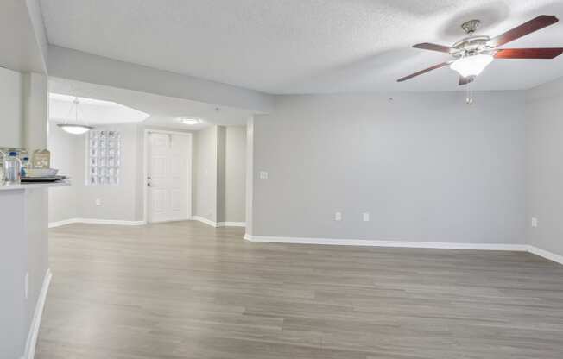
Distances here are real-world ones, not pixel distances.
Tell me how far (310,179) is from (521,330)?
3276 mm

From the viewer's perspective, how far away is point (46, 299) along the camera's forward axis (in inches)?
105

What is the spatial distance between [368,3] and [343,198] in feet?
10.5

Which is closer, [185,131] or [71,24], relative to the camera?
[71,24]

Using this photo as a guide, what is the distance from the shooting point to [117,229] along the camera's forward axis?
589 cm

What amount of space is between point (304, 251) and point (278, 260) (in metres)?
0.61

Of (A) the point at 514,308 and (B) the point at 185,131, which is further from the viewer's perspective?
(B) the point at 185,131

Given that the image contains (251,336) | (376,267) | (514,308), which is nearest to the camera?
(251,336)

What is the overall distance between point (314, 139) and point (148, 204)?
4.29 meters

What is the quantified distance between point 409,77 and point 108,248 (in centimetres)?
478

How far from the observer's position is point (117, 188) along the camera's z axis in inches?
260

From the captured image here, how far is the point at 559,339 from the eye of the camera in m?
2.09

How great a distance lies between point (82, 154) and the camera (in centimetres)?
662

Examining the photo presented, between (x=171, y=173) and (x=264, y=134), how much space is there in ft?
10.4

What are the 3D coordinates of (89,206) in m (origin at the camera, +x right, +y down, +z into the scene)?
(-4.46, 0.63, 6.67)

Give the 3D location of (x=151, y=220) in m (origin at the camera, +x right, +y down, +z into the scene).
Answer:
(-3.07, 0.97, 6.79)

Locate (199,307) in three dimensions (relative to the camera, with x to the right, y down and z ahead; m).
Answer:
(-0.72, 1.14, 2.55)

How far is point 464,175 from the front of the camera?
183 inches

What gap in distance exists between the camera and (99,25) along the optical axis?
2584 millimetres

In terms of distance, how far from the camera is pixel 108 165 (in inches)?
266

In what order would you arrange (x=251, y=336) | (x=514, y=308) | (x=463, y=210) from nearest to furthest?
1. (x=251, y=336)
2. (x=514, y=308)
3. (x=463, y=210)

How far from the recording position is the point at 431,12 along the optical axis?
7.53ft

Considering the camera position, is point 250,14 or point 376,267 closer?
point 250,14
